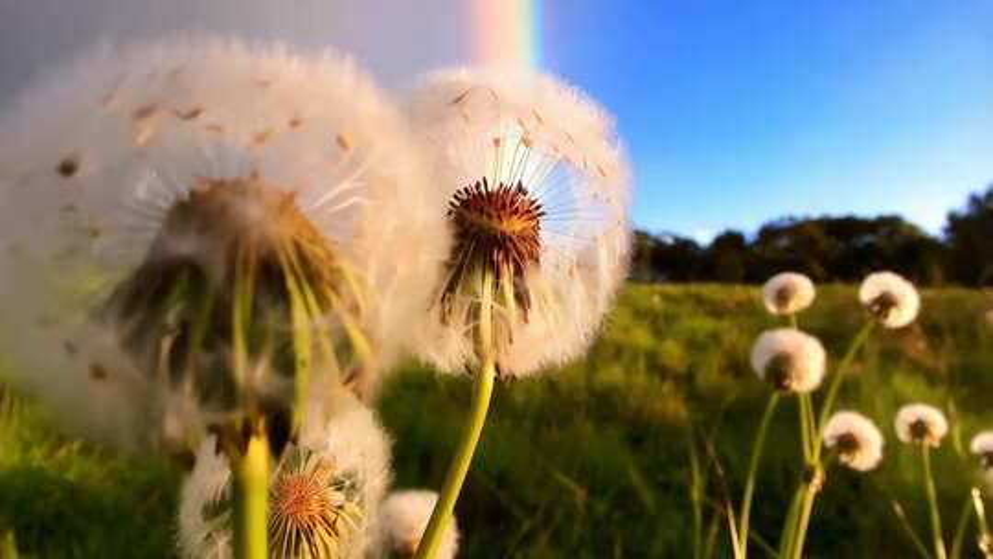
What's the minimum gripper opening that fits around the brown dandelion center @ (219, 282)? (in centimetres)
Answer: 2.3cm
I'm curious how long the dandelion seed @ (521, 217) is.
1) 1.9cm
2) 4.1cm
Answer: 2) 4.1cm
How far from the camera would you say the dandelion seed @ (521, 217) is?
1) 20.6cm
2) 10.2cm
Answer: 1) 20.6cm
